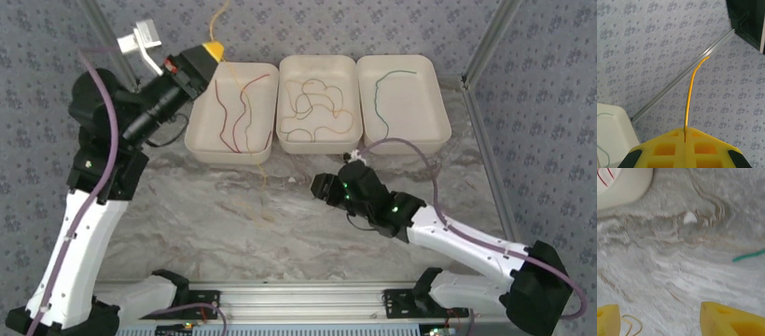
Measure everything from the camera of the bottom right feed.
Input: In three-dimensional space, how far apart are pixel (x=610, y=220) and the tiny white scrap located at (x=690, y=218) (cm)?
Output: 18.6 centimeters
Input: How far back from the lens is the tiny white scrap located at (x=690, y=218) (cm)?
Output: 27.9 centimeters
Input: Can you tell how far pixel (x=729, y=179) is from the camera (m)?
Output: 0.254 meters
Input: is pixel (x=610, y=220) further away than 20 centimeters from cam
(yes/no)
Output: yes
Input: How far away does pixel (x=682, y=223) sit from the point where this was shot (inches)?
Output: 11.2 inches
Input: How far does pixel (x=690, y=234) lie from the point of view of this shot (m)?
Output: 0.275 meters
